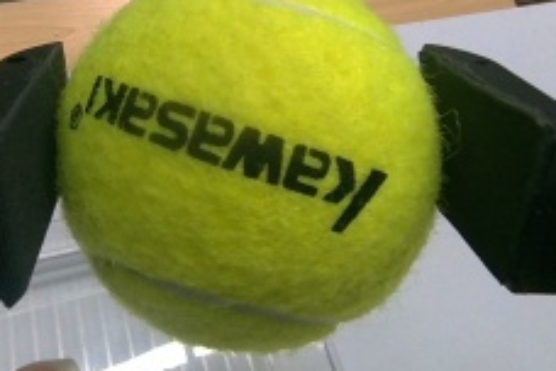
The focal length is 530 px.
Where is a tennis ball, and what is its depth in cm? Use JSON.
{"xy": [247, 142], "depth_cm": 8.0}
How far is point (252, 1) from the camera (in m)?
0.087
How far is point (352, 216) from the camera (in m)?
0.082
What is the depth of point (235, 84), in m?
0.081
